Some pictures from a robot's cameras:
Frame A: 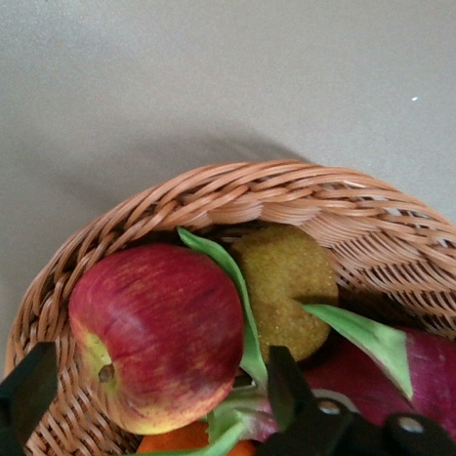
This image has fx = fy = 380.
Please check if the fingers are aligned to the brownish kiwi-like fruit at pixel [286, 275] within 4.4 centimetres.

no

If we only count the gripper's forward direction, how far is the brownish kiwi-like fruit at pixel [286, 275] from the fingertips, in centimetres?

1.0

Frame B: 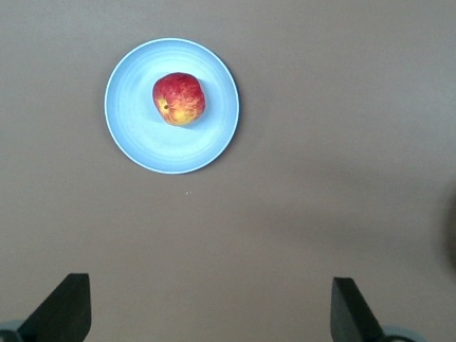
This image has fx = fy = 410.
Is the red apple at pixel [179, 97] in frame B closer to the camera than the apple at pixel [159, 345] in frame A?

no

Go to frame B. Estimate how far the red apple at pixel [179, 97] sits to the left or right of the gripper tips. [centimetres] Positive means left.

6.8

